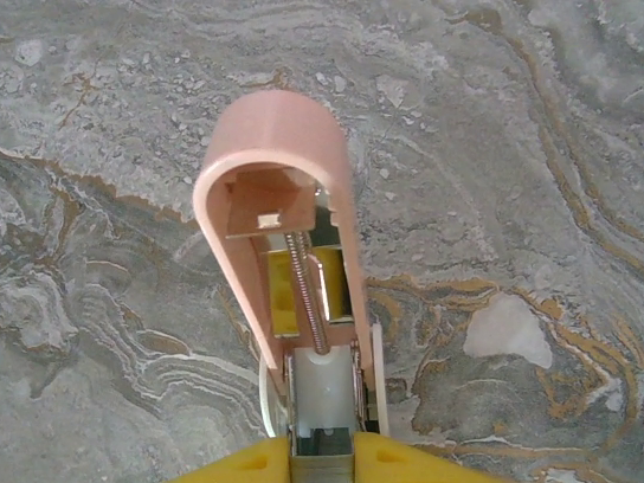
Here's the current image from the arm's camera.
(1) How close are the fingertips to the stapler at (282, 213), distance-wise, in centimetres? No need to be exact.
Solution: Around 5 centimetres, I'd say.
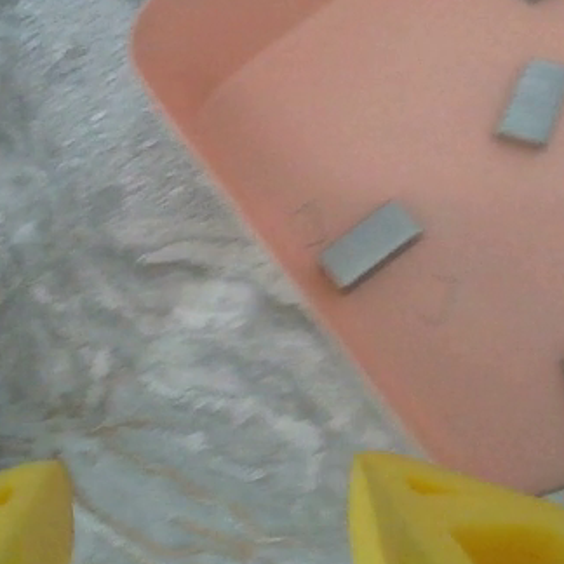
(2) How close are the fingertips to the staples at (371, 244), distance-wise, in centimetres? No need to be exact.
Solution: Around 10 centimetres, I'd say.
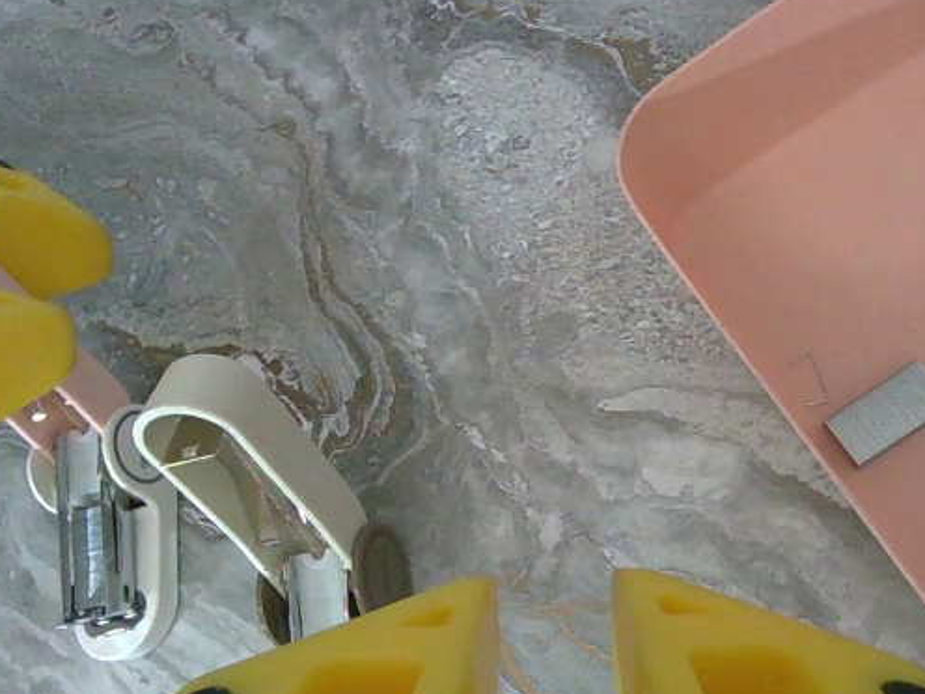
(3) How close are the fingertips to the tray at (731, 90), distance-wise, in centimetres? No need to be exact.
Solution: Around 13 centimetres, I'd say.
